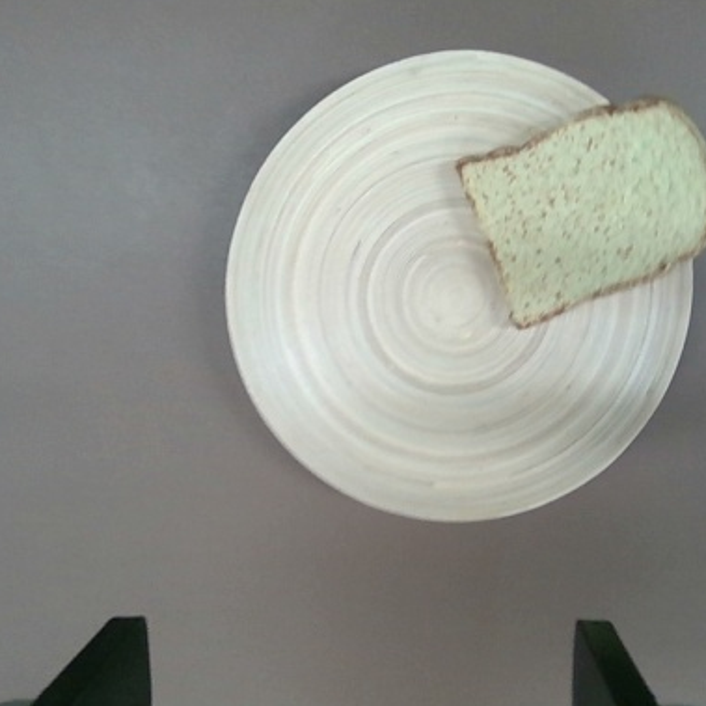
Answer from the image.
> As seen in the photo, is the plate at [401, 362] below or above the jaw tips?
above
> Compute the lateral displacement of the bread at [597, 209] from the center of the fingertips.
right by 12.8 cm
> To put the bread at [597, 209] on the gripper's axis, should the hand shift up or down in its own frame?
up
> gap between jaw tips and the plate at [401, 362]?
approximately 34.7 cm
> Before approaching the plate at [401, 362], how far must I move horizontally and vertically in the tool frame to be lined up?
right by 0.6 cm, up by 5.1 cm
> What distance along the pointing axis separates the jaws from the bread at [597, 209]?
approximately 29.6 cm
